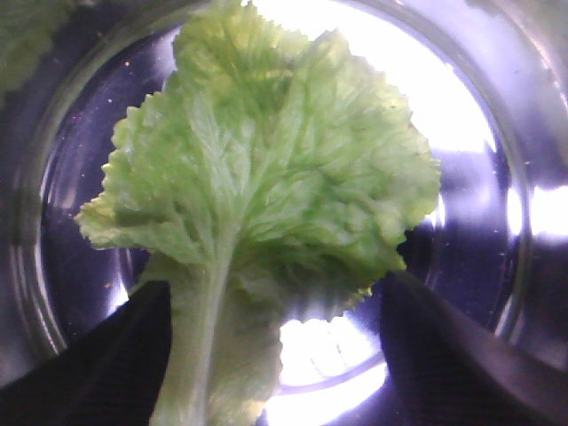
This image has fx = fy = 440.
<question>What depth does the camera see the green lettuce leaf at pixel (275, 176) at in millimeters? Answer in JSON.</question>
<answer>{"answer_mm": 138}</answer>
